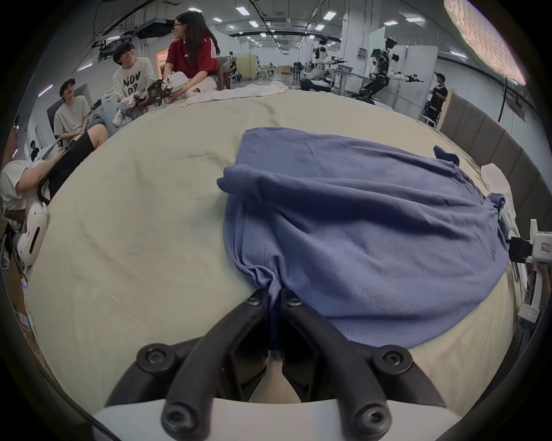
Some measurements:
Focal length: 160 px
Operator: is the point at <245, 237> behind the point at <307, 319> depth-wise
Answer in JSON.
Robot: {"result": true}
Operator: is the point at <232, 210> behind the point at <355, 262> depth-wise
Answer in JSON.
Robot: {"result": true}
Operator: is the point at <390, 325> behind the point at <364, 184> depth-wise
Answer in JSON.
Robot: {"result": false}
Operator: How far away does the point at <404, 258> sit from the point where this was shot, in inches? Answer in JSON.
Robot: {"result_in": 4.4}
